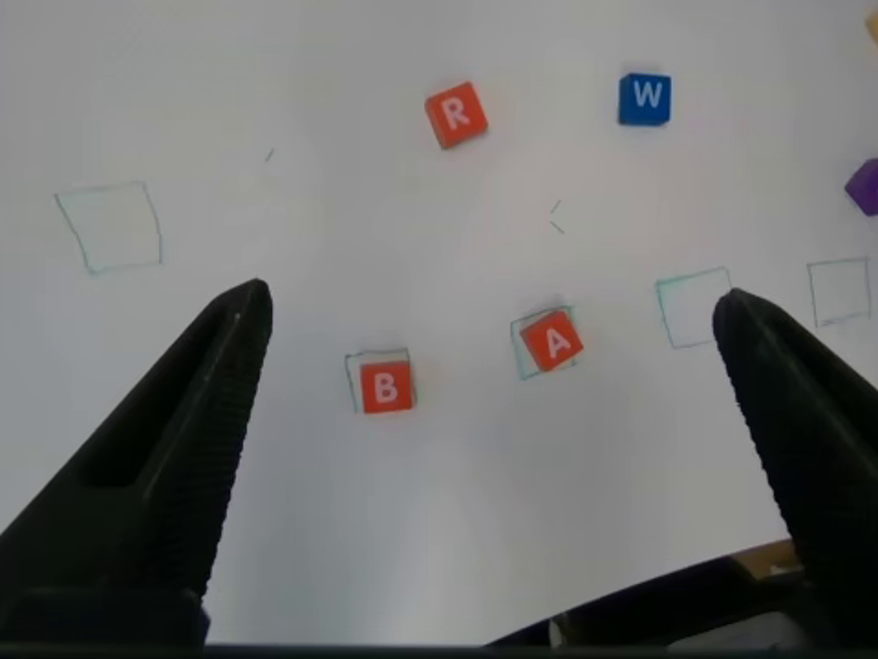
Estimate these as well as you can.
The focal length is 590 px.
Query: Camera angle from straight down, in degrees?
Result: 10°
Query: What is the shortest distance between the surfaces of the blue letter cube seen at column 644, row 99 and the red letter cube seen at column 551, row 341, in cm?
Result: 13 centimeters
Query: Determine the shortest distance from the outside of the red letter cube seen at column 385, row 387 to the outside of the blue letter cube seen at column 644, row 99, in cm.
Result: 21 centimeters
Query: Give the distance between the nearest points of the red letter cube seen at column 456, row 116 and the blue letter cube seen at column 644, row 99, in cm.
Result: 9 centimeters
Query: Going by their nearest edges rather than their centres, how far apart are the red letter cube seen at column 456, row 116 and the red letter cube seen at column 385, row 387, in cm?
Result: 13 centimeters
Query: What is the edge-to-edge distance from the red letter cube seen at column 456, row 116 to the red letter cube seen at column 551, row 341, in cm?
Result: 12 centimeters
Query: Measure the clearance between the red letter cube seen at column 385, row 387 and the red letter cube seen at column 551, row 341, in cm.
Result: 8 centimeters
